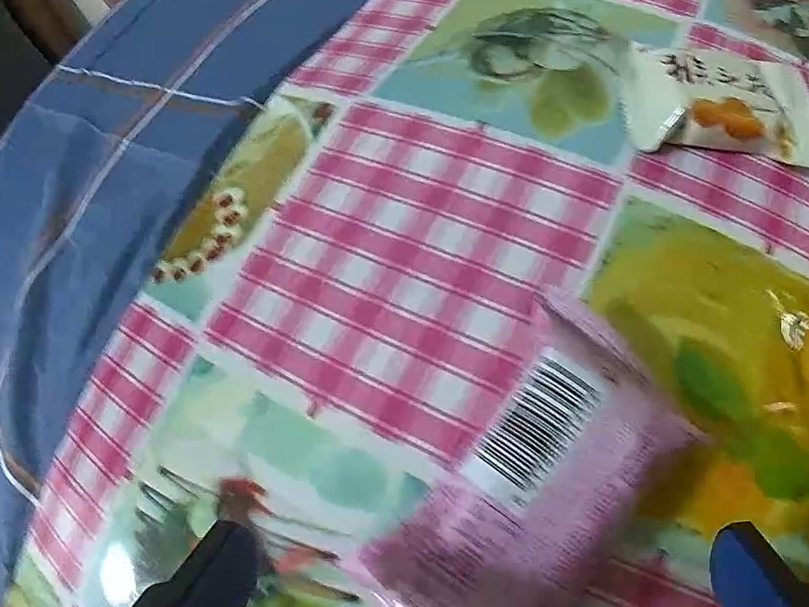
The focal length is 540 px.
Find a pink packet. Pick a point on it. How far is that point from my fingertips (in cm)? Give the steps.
Where the fingertips would meet: at (480, 512), depth ≈ 13.1 cm
Pink packet: at (506, 542), depth ≈ 12.6 cm
Ahead = object depth - fingertip depth = 12.6 - 13.1 = -0.5 cm
Right of the fingertips ≈ 0.6 cm
Down from the fingertips ≈ 0.7 cm
Total distance = √(ahead² + right² + down²) = √((-0.5)² + 0.6² + 0.7²) = 1.0 cm
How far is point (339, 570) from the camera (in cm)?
15.9
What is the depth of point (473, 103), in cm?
21.2
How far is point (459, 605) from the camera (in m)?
0.12
